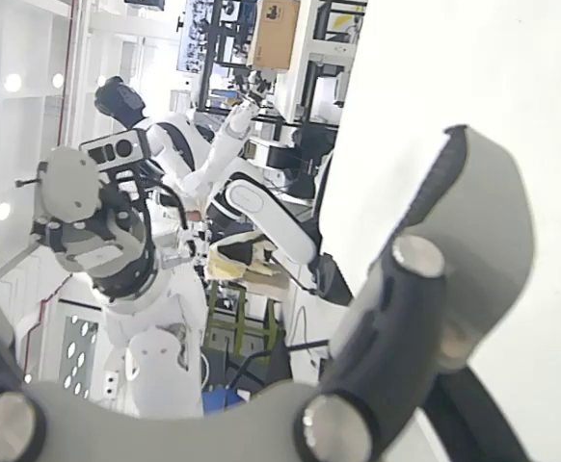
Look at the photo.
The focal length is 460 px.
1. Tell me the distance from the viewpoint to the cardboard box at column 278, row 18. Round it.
About 1.57 meters.
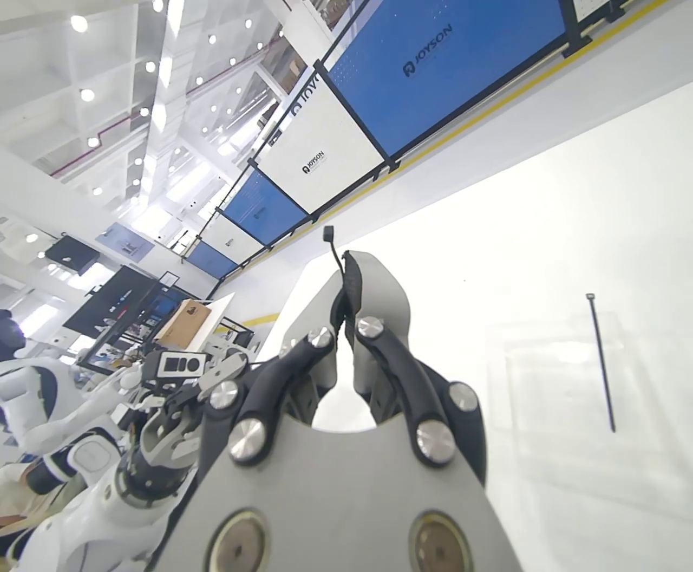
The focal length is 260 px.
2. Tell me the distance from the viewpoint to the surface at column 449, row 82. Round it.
About 1.82 meters.
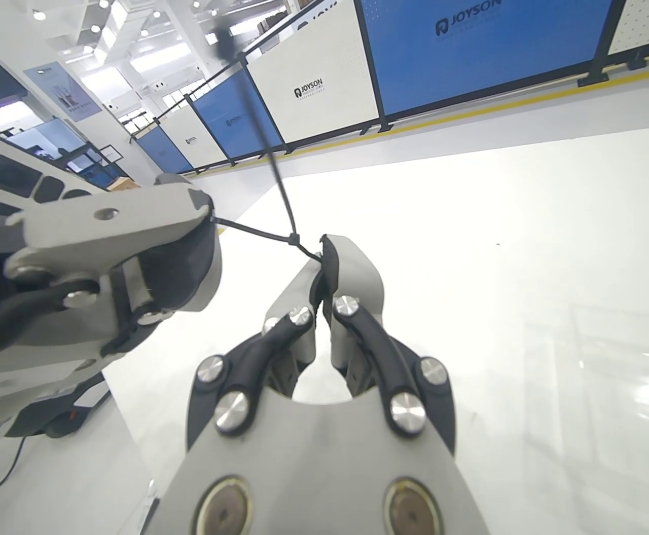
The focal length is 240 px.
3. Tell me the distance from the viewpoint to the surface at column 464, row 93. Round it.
About 1.80 meters.
